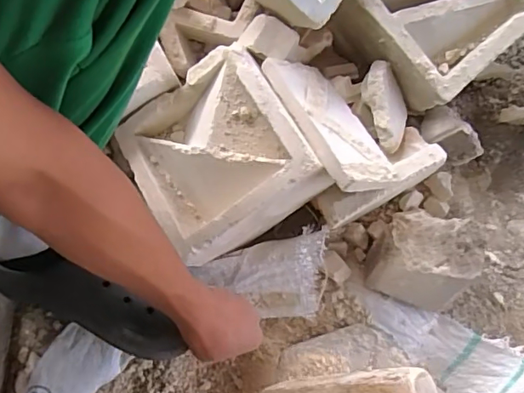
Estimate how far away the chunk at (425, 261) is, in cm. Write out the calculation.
Edge pixels: (365, 261), (484, 261)
Real span ≈ 14.5 cm
Span in the image = 484 - 365 = 119 px
Focal length ≈ 500 px
Distance from the camera = focal length · real span / span in the image = 500 · 14.5 / 119 = 60.9 cm
